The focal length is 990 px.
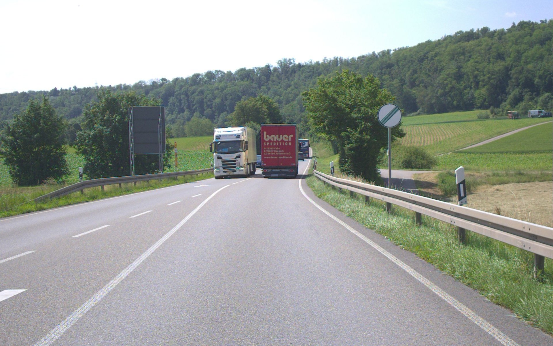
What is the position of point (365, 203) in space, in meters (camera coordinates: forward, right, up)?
(26.86, 2.47, -0.91)

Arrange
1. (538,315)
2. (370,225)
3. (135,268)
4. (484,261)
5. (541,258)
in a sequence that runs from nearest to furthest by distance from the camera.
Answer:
(538,315)
(541,258)
(484,261)
(135,268)
(370,225)

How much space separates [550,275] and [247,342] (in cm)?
397

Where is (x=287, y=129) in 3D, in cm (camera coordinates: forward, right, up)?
(7078, 93, 282)

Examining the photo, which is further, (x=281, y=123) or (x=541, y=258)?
(x=281, y=123)

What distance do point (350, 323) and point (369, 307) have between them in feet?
3.12

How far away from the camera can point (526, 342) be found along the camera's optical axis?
8042 millimetres

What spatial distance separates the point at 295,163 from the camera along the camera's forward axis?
7095 cm

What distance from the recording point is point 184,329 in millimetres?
8543

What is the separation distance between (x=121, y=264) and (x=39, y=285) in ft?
7.24

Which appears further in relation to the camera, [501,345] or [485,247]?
[485,247]

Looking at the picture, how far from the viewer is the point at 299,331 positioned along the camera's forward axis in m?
8.48

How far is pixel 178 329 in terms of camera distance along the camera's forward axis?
8659 mm

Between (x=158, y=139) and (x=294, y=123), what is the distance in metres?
9.70

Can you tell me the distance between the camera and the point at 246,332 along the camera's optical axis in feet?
27.9

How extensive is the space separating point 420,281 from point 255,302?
248 cm

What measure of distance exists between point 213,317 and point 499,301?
9.83ft

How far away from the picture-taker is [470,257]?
42.2 ft

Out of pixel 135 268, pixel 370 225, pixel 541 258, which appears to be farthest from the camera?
pixel 370 225

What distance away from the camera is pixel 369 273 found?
499 inches

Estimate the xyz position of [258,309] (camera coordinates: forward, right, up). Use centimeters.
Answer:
(972, -16, -137)

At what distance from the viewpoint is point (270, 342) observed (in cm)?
802

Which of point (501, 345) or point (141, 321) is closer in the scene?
point (501, 345)
